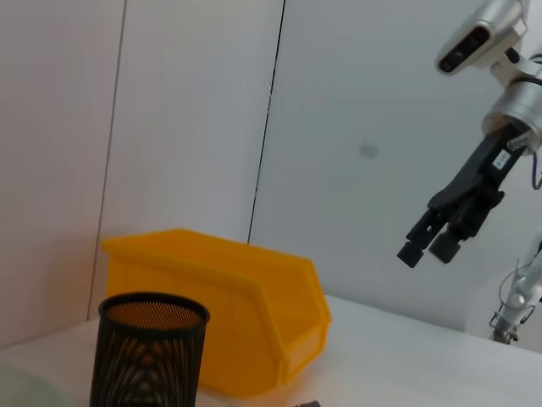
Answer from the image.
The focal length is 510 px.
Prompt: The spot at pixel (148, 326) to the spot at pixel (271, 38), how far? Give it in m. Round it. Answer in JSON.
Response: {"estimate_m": 0.62}

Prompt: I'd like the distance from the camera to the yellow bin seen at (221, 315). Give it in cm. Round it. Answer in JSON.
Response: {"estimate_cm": 48}

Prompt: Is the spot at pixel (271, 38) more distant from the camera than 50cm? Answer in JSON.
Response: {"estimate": true}

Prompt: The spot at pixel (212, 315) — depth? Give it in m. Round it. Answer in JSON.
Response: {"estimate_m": 0.48}

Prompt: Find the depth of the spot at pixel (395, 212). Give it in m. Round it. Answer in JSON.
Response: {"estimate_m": 0.87}

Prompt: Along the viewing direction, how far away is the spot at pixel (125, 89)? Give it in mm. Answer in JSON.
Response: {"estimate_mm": 603}

